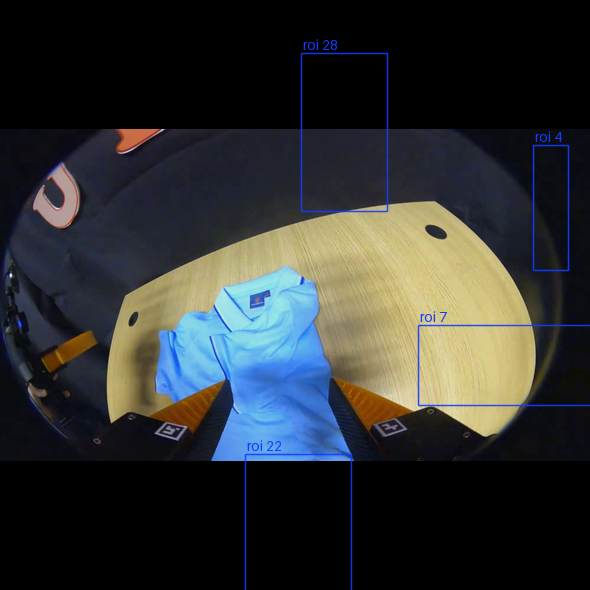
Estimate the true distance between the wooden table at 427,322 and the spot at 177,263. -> approx. 23.7 inches
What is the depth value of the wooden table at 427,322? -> approx. 9.0 inches
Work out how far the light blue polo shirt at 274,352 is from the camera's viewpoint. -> approx. 10.0 inches
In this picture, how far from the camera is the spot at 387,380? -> approx. 7.9 inches
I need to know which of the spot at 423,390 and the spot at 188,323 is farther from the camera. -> the spot at 188,323
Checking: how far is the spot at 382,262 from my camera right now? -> approx. 12.4 inches
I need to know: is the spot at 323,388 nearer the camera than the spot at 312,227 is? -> yes
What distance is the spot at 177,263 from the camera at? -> approx. 18.1 inches
